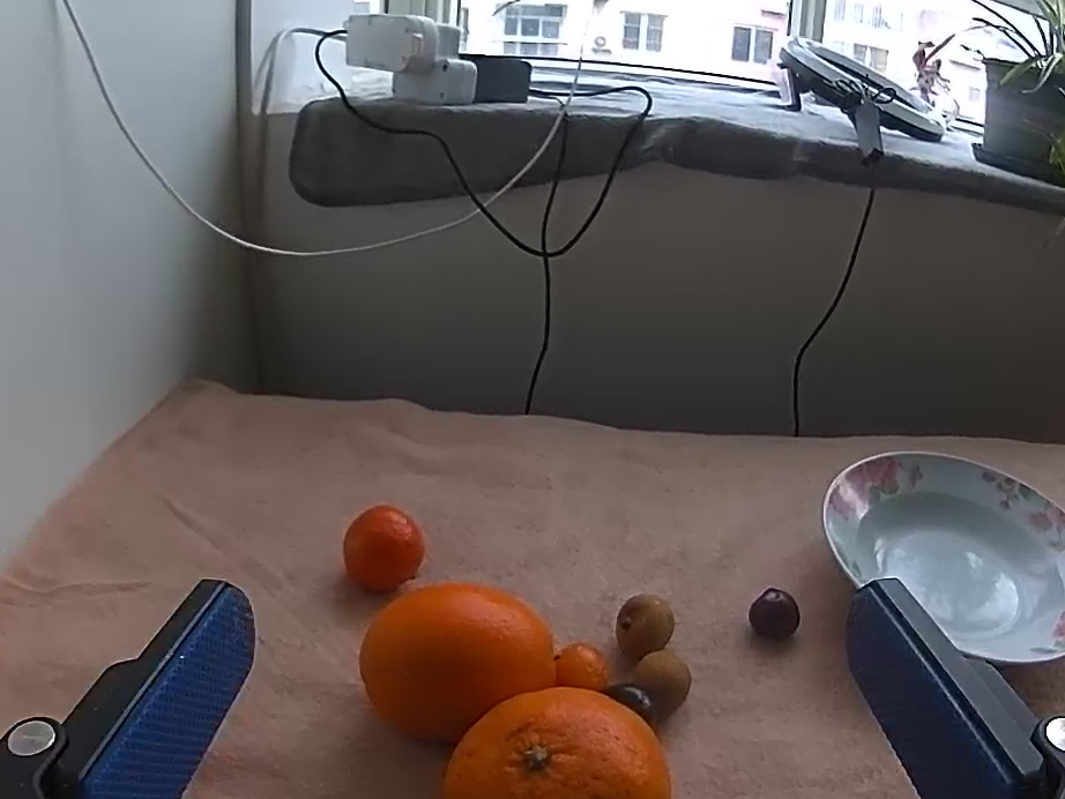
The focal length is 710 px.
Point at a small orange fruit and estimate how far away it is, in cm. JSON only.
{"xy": [380, 542], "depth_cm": 32.4}
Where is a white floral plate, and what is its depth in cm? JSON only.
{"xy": [1003, 568], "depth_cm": 34.7}
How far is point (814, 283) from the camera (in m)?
0.579
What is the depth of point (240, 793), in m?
0.219
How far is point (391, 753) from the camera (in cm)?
24.8
